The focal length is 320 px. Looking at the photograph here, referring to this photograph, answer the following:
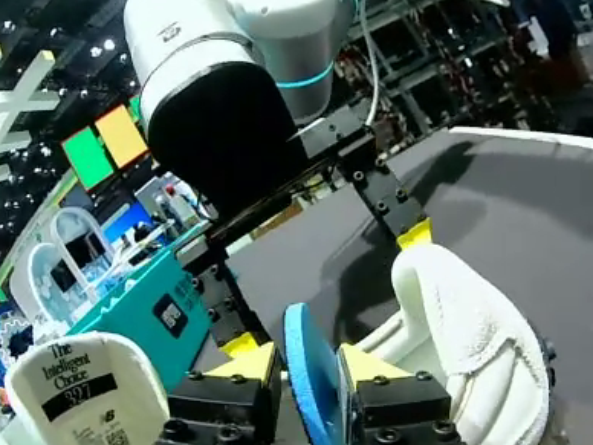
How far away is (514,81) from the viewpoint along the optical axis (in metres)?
1.953

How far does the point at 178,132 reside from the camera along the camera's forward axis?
0.441 feet

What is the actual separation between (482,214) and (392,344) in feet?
0.874

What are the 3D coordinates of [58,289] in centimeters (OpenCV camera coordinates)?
(-395.9, 106.9, 420.7)

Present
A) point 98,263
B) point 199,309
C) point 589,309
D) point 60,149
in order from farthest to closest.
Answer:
point 60,149 > point 98,263 > point 199,309 > point 589,309

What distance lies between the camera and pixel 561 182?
26.6 centimetres

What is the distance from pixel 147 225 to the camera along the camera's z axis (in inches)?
208.15

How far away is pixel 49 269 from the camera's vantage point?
13.649 feet

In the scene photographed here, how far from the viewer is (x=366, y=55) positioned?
1.995m

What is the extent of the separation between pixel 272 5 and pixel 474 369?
315mm

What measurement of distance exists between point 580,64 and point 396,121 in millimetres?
2493

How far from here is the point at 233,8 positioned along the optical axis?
254mm

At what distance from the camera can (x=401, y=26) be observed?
6.279ft

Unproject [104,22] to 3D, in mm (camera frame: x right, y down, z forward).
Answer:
(-3284, -3316, 3927)

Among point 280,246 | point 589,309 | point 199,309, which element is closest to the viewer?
point 589,309

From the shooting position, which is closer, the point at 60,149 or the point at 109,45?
the point at 109,45

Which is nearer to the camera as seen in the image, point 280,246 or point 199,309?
point 199,309

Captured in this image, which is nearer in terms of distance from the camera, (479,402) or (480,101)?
(479,402)

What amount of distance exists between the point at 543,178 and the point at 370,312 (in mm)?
261

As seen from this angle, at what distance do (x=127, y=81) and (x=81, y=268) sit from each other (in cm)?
375.4

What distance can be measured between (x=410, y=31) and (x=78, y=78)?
581.5 centimetres

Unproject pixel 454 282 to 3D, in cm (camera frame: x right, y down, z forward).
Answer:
(4.6, 1.7, 8.5)

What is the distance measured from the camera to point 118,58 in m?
4.857
